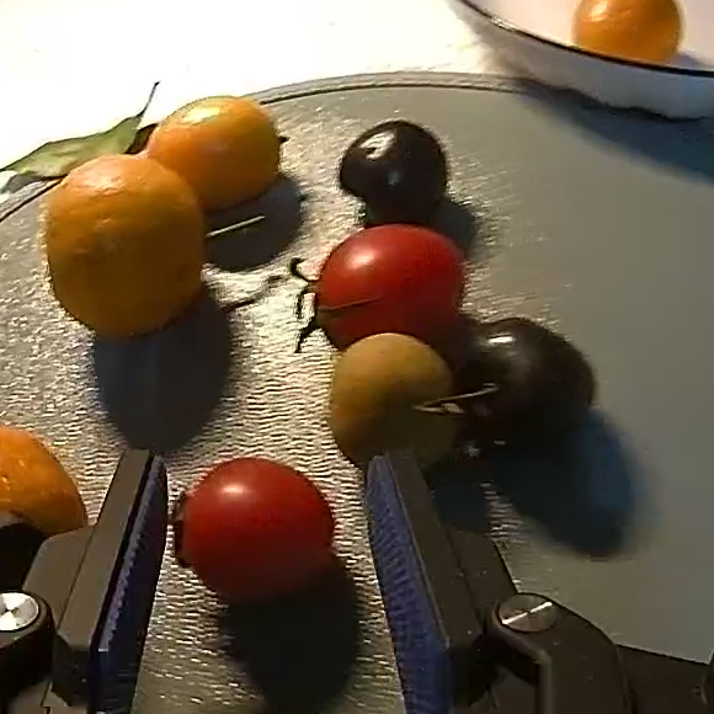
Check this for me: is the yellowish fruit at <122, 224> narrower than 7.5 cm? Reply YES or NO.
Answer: YES
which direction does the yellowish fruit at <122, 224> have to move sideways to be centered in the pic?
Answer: right
